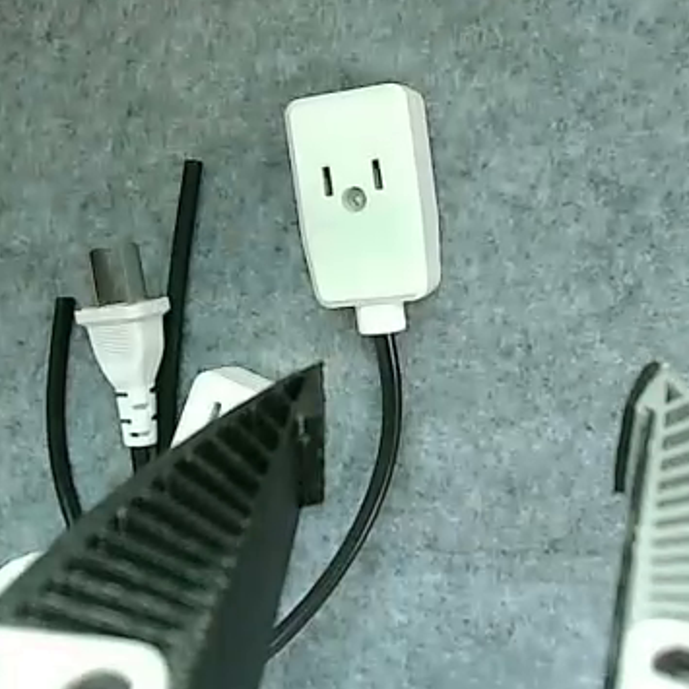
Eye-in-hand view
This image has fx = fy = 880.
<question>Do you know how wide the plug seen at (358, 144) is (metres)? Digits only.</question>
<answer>0.030</answer>
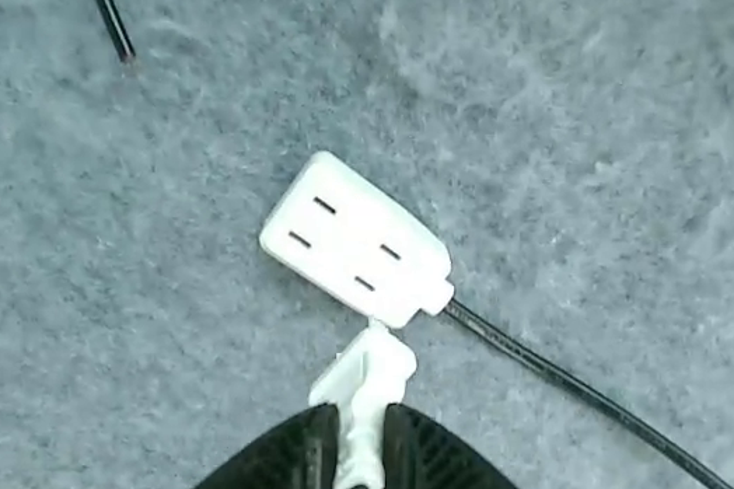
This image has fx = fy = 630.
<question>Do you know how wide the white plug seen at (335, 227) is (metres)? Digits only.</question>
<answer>0.033</answer>
